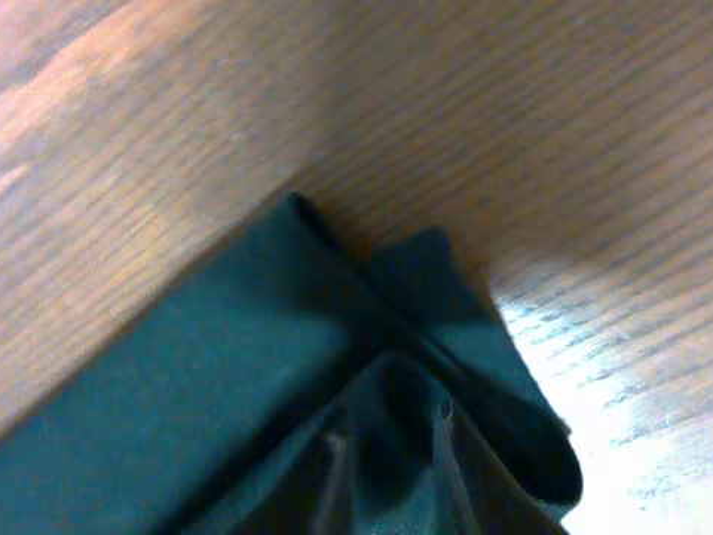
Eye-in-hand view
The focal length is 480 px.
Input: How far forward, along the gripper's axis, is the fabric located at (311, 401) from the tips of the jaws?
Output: around 44 millimeters
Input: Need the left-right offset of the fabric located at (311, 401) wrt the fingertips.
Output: 24 millimeters left
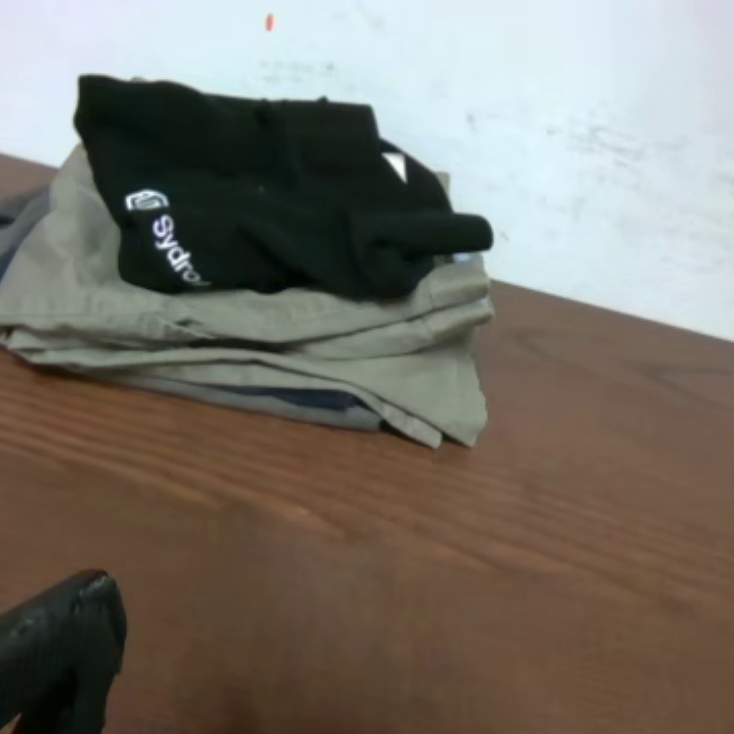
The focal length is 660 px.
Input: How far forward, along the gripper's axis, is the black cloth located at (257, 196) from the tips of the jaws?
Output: around 311 millimeters
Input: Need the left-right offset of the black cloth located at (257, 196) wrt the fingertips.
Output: 102 millimeters left
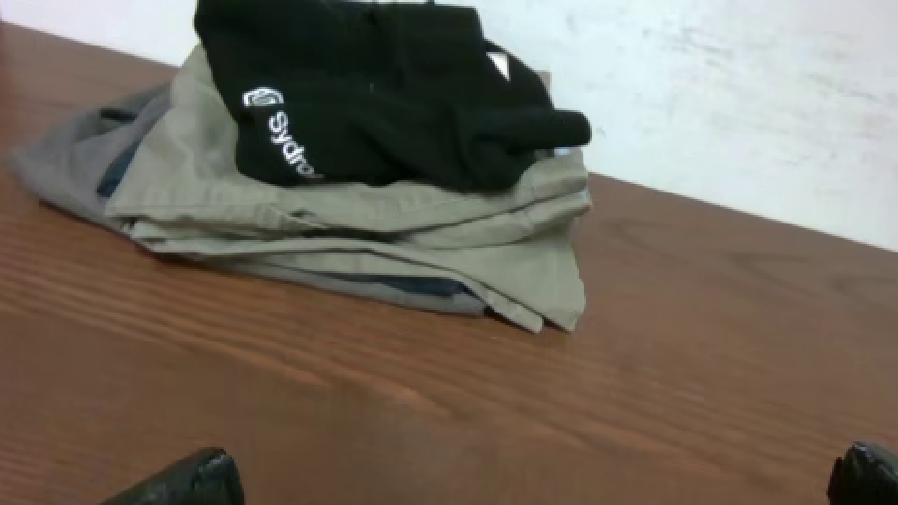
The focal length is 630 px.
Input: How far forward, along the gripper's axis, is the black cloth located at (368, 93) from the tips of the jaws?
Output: around 311 millimeters
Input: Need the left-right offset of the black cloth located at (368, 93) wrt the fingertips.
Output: 102 millimeters left
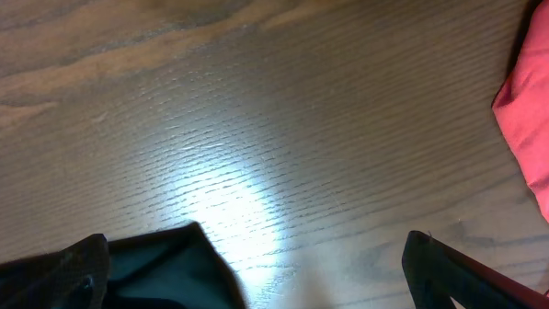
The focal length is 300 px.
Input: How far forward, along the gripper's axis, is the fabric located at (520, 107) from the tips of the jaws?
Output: around 118 millimeters
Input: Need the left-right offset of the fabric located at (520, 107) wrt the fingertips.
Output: 176 millimeters right
